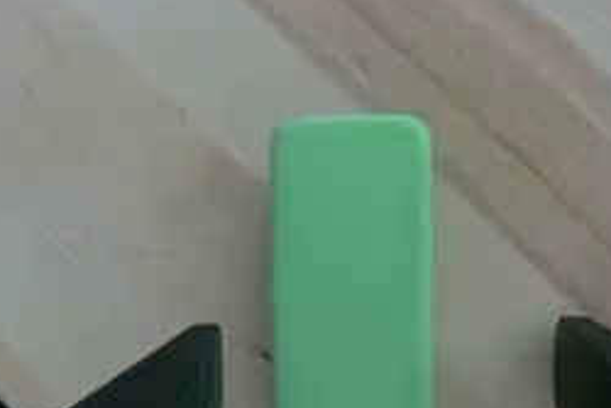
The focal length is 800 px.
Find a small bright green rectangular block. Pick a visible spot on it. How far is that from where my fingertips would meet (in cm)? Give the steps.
Where the fingertips would meet: at (404, 366), depth ~ 10.9 cm
Small bright green rectangular block: at (350, 160), depth ~ 10.5 cm
Ahead = object depth - fingertip depth = 10.5 - 10.9 = -0.4 cm
Right of the fingertips ~ -0.7 cm
Down from the fingertips ~ -2.8 cm
Straight-line distance = sqrt(ahead**2 + right**2 + down**2) = sqrt((-0.4)**2 + (-0.7)**2 + (-2.8)**2) = 2.9 cm
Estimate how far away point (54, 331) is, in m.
0.12
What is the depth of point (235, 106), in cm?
11.5
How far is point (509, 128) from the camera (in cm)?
10.9
